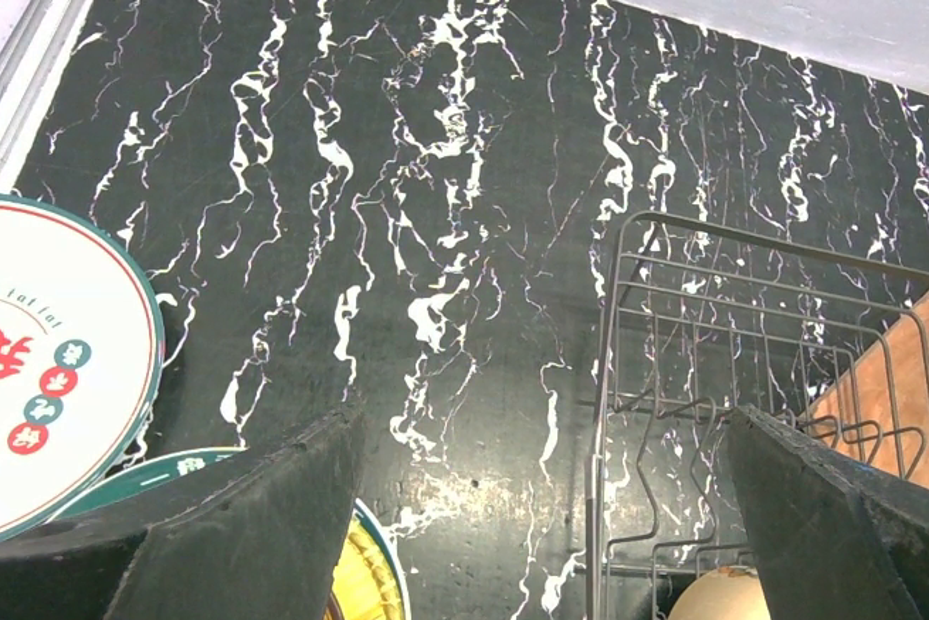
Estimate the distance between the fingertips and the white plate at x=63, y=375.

33.0cm.

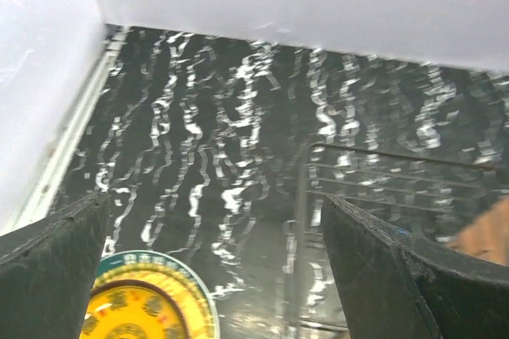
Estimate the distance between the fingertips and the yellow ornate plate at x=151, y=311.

32.7cm.

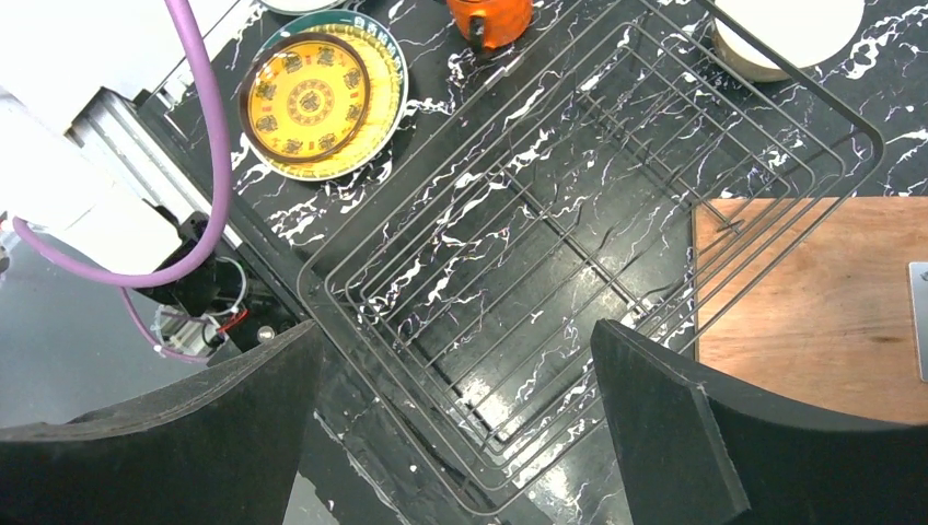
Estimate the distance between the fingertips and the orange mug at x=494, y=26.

42.0cm.

